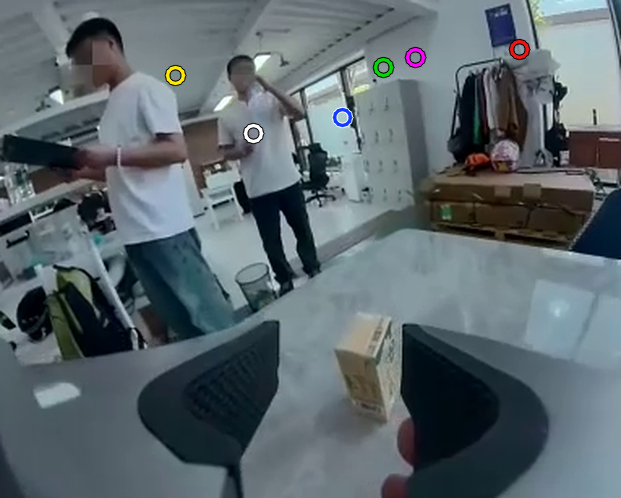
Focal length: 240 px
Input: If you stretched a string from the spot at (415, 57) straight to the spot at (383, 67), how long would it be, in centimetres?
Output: 55 cm
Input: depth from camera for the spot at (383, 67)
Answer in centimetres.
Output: 272 cm
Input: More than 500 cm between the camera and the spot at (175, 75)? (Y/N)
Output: N
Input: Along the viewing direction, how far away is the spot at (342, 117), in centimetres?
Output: 409 cm
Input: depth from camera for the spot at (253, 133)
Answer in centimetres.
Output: 131 cm
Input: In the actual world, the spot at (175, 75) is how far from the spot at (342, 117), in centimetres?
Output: 291 cm
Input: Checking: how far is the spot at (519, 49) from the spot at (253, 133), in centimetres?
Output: 261 cm
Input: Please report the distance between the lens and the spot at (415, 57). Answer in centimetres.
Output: 229 cm
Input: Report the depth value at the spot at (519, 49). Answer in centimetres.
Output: 134 cm
